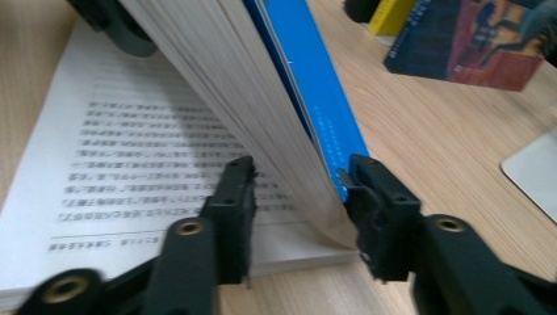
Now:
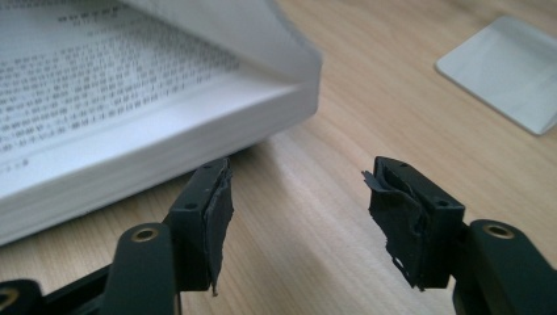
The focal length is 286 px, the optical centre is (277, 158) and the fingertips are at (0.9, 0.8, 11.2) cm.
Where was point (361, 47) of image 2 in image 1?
[434, 134]
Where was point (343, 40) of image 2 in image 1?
[418, 122]
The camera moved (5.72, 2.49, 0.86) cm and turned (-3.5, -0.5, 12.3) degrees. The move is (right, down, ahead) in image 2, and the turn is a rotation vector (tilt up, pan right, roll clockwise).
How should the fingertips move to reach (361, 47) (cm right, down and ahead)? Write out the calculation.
Same point in image 1: (434, 134)
Lens distortion: small
Corrected for the turn = (434, 134) rotated by (3.5, 0.5, -12.3) degrees = (428, 82)
Shift in x = 428 - 361 = 67 px
Pixels from centre = 428 - 277 = 151 px
Depth = (focal length · move right - pixels from centre · move ahead) / shift = (286 · 5.72 - 151 · 0.86) / 67 = (1635.92 - 129.86) / 67 = 1506.06 / 67 = 22.5 cm
Right of the camera = (x - centre x) · depth / focal length = (361 - 277) · 22.5 / 286 = 6.6 cm
Down from the camera = (y - centre y) · depth / focal length = (47 - 158) · 22.5 / 286 = -8.7 cm
From the fingertips = (right, down, depth) - fingertips = (6.6, -8.7, 22.5) - (0.9, 0.8, 11.2) = (5.7, -9.5, 11.3) cm
Between the fingers? no
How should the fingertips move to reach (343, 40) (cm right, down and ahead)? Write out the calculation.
Same point in image 1: (418, 122)
Lens distortion: small
Corrected for the turn = (418, 122) rotated by (3.5, 0.5, -12.3) degrees = (410, 74)
Shift in x = 410 - 343 = 67 px
Pixels from centre = 410 - 277 = 133 px
Depth = (focal length · move right - pixels from centre · move ahead) / shift = (286 · 5.72 - 133 · 0.86) / 67 = (1635.92 - 114.38) / 67 = 1521.54 / 67 = 22.7 cm
Right of the camera = (x - centre x) · depth / focal length = (343 - 277) · 22.7 / 286 = 5.2 cm
Down from the camera = (y - centre y) · depth / focal length = (40 - 158) · 22.7 / 286 = -9.4 cm
From the fingertips = (right, down, depth) - fingertips = (5.2, -9.4, 22.7) - (0.9, 0.8, 11.2) = (4.3, -10.2, 11.5) cm
Between the fingers? no
